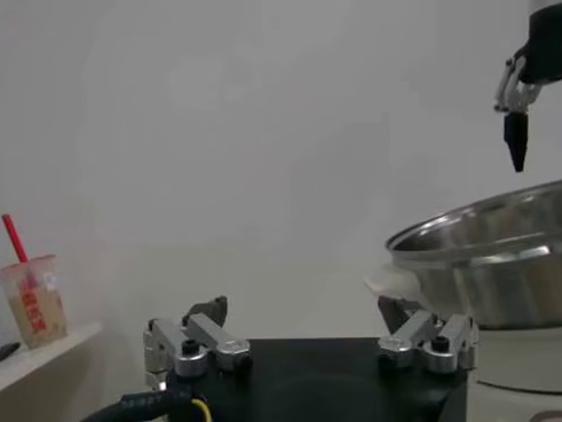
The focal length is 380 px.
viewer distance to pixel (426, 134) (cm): 69.9
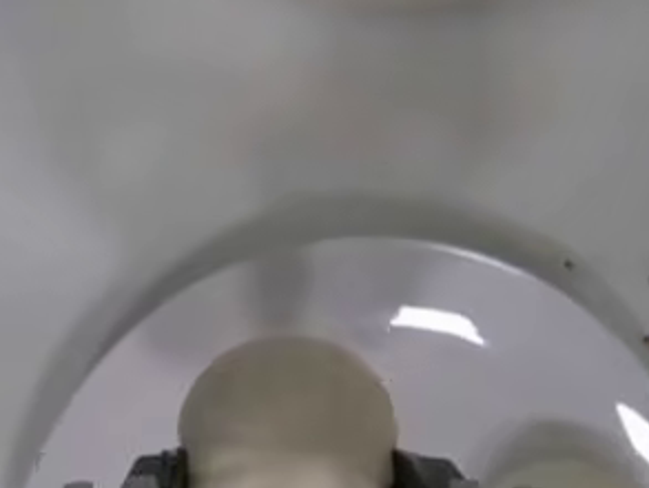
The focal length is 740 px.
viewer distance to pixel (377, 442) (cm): 23.0
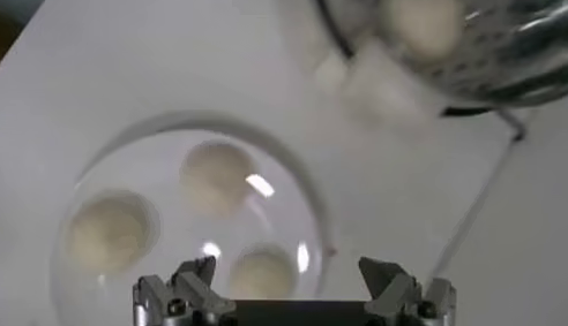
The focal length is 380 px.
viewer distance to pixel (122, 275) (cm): 42.6
